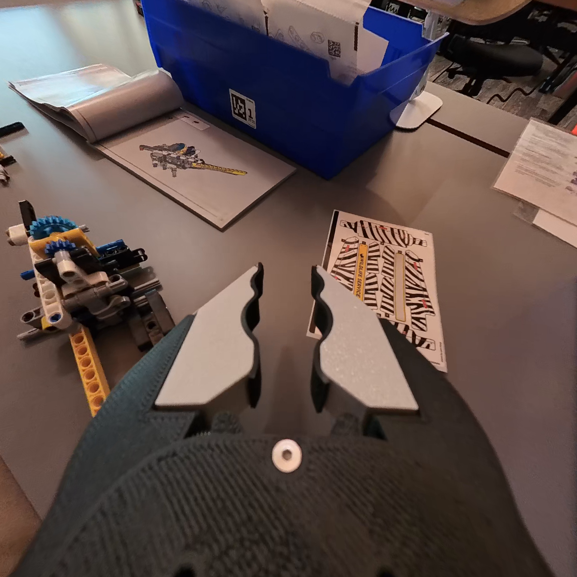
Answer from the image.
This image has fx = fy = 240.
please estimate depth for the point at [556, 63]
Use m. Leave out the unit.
2.726
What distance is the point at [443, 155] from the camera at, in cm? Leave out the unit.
34.3
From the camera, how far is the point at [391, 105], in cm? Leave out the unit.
28.5
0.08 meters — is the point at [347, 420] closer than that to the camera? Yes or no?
yes
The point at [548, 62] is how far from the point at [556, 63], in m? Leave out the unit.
0.155
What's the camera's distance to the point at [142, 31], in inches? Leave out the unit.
18.0
